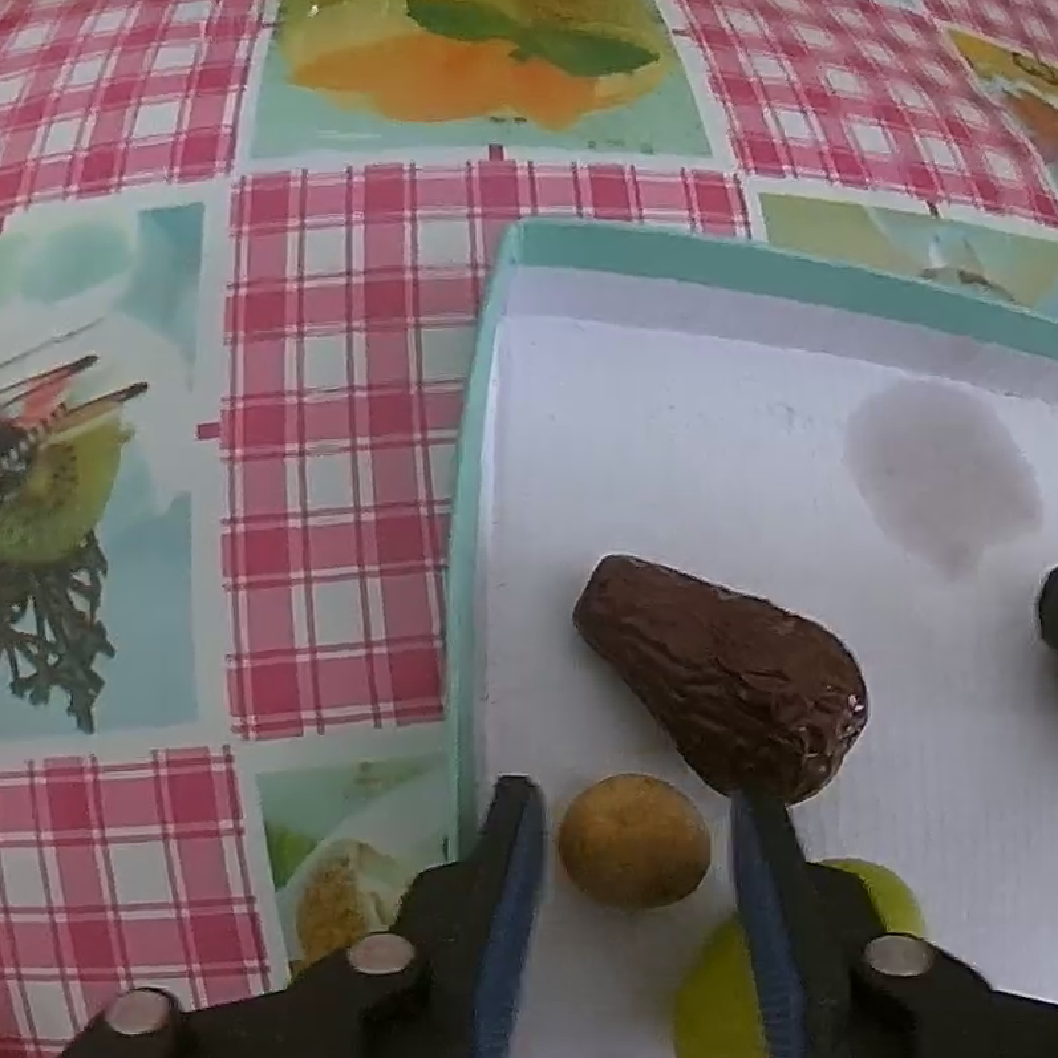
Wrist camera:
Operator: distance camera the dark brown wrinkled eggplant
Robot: 12.8 centimeters
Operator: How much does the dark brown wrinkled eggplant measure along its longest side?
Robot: 5.3 centimeters
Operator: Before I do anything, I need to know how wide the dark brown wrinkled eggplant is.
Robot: 2.9 centimeters
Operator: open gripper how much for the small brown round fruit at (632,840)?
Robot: 2.4 centimeters
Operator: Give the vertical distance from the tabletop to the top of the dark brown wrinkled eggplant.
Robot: 3.1 centimeters
